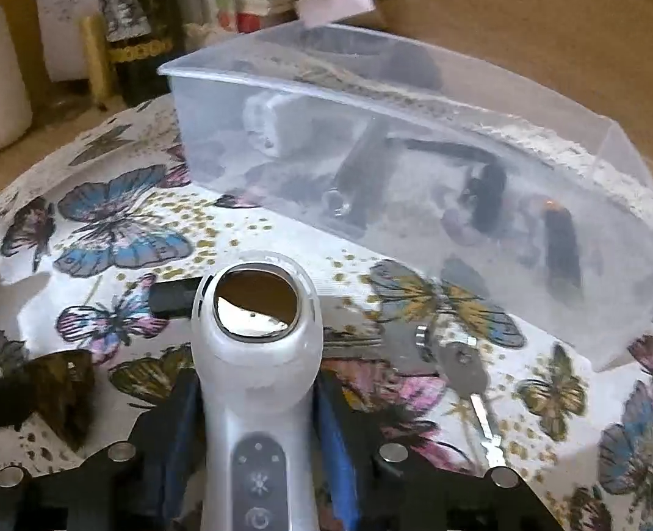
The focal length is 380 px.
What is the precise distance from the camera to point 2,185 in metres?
0.21

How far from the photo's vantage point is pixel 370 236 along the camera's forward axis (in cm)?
17.8

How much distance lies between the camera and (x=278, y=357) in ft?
0.33

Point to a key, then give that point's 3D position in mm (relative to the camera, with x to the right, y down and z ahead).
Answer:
(465, 374), at (58, 42, 142)

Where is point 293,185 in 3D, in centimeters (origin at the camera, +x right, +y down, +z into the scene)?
(-1.5, -3.8, 17.7)

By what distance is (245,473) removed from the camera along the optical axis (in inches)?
3.45

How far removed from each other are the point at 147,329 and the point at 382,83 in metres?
0.27

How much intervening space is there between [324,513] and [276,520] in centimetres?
2.6

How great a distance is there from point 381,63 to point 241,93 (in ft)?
0.54

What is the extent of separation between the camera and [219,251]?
0.17m

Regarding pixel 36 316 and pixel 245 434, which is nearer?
pixel 245 434

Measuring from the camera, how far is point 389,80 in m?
0.29

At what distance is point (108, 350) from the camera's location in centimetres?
12.9

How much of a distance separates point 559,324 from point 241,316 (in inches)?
5.75

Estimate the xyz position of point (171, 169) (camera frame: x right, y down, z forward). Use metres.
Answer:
(-0.095, -0.062, 0.218)

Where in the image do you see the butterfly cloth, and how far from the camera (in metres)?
(116, 227), 0.179 metres

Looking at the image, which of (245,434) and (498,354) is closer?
(245,434)

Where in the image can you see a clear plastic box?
(417,173)

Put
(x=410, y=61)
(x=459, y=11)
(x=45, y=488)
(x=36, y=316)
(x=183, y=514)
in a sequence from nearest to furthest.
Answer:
(x=45, y=488), (x=183, y=514), (x=36, y=316), (x=410, y=61), (x=459, y=11)

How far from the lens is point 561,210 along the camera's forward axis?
12.1cm
